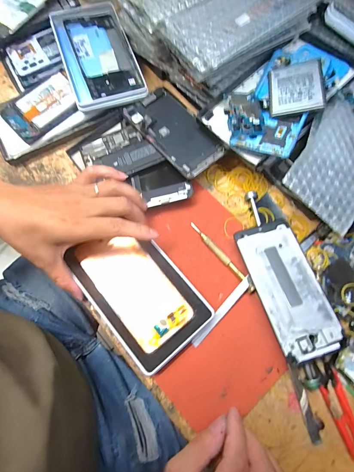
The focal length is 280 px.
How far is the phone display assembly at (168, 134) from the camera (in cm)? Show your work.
Endpoints: (142, 100), (209, 166)
True span ≈ 12.7 cm
Span in the image = √((209 − 142)² + (166 − 100)²) = 94 px
Distance from the camera = focal length × true span ÷ span in the image = 280 × 12.7 ÷ 94 = 37.8 cm
